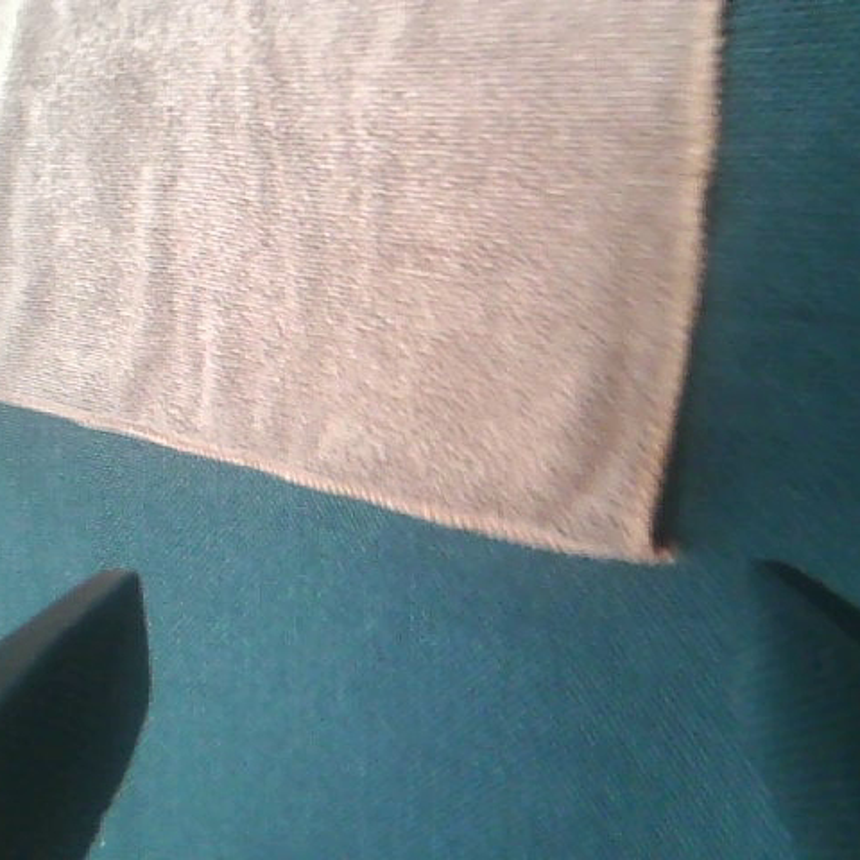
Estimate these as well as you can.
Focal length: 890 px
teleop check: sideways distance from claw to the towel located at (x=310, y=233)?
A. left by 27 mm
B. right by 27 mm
A
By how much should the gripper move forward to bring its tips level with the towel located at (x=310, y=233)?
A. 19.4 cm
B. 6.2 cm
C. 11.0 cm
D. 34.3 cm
C
